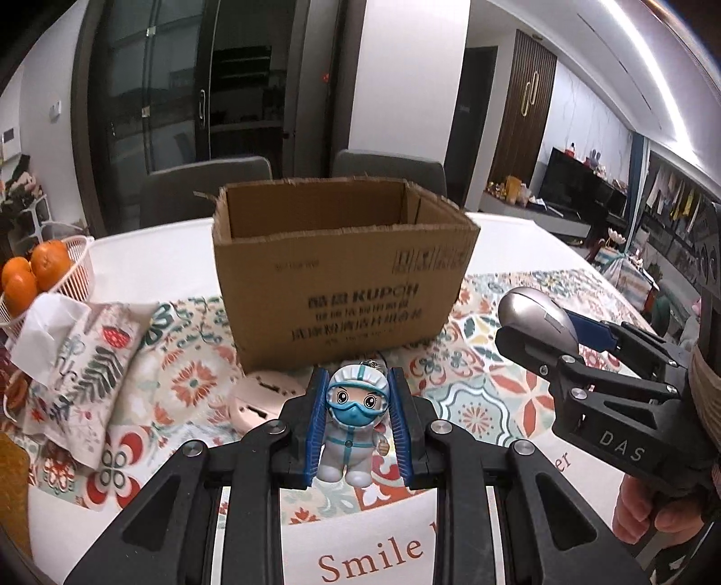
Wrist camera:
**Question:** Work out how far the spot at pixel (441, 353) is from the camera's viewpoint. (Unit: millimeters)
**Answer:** Approx. 309 millimeters

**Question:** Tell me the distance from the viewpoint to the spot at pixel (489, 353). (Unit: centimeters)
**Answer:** Approx. 31.6 centimeters

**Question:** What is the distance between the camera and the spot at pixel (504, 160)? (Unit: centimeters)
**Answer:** Approx. 223.5 centimeters

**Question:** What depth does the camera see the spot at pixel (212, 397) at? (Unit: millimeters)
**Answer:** Approx. 232 millimeters

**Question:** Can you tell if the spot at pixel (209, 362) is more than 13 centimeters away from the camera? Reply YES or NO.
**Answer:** YES

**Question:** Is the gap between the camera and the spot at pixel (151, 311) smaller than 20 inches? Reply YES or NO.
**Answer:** YES

